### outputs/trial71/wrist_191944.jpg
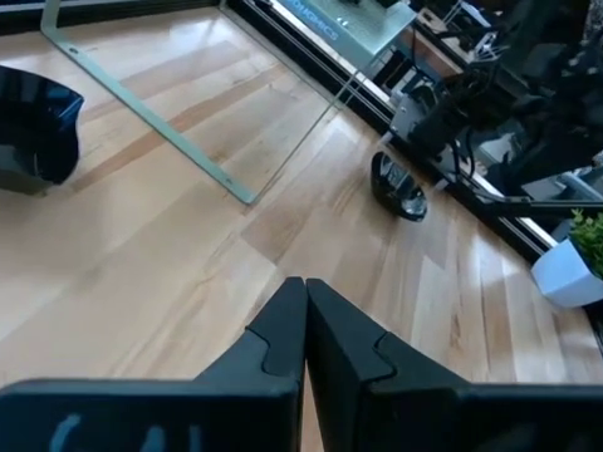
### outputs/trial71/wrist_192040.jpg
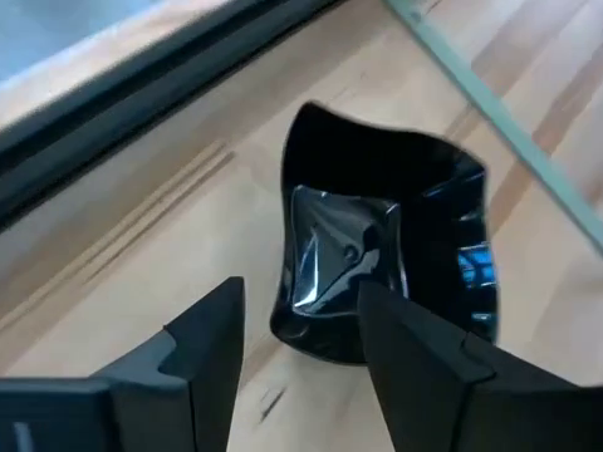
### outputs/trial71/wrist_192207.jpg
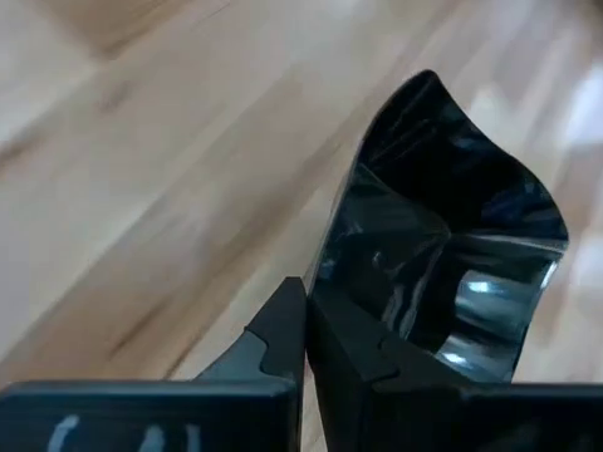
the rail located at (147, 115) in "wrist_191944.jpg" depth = 0.334m
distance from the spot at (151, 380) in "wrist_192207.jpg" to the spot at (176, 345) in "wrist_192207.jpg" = 0.013m
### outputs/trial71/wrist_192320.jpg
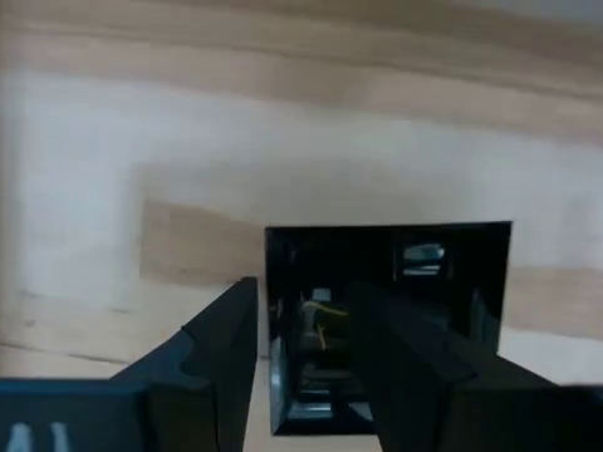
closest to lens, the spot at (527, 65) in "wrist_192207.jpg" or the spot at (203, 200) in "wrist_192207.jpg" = the spot at (203, 200) in "wrist_192207.jpg"
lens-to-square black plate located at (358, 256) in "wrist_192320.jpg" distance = 0.116m
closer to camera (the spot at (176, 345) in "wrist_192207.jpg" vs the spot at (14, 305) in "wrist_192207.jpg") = the spot at (14, 305) in "wrist_192207.jpg"
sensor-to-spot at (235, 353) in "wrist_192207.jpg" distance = 0.065m
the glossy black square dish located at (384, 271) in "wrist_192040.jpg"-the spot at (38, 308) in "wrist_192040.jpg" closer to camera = the spot at (38, 308) in "wrist_192040.jpg"
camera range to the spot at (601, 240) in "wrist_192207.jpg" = 0.299m
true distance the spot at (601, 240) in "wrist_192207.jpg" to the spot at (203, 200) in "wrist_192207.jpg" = 0.290m
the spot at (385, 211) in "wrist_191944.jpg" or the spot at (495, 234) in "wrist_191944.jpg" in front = the spot at (385, 211) in "wrist_191944.jpg"
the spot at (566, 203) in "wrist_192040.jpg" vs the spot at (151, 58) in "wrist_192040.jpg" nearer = the spot at (151, 58) in "wrist_192040.jpg"
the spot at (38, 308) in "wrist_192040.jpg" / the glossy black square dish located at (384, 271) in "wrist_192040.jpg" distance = 0.134m
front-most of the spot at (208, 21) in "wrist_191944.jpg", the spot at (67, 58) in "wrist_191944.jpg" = the spot at (67, 58) in "wrist_191944.jpg"
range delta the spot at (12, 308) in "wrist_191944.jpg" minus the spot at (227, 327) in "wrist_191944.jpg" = -0.069m
